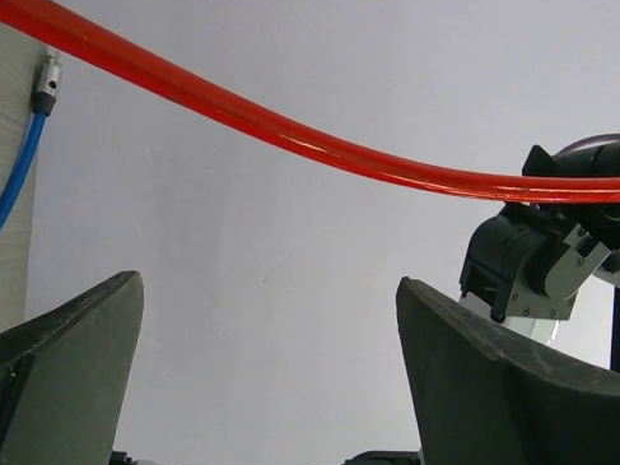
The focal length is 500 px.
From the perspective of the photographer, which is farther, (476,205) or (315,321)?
(476,205)

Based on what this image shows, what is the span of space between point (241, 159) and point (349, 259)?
0.717ft

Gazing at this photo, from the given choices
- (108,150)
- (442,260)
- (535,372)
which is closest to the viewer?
(535,372)

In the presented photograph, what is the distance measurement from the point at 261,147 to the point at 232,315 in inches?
9.66

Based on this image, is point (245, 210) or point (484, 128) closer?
point (245, 210)

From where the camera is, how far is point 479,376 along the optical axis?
93 mm

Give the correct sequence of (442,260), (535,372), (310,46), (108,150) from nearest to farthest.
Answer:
(535,372)
(108,150)
(310,46)
(442,260)

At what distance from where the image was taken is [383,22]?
763 mm

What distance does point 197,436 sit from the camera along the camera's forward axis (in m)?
0.70

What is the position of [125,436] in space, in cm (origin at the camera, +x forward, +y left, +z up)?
(67.8, 25.7, -28.4)

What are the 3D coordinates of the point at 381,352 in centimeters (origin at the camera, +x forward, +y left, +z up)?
(77.6, -10.8, -18.3)

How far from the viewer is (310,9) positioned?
0.73 m

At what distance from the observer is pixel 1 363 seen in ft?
0.25

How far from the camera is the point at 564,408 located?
6.7cm

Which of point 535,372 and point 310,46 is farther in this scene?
point 310,46

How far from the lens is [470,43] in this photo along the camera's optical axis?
2.636 ft

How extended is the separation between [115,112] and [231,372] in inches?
15.70

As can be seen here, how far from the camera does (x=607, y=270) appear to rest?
400mm

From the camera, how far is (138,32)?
2.187 feet

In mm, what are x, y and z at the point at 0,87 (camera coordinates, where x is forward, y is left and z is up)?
(454, 296, 139)

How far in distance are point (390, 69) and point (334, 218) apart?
0.800ft

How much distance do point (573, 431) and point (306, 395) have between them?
71.5cm

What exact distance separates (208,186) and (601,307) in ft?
2.29
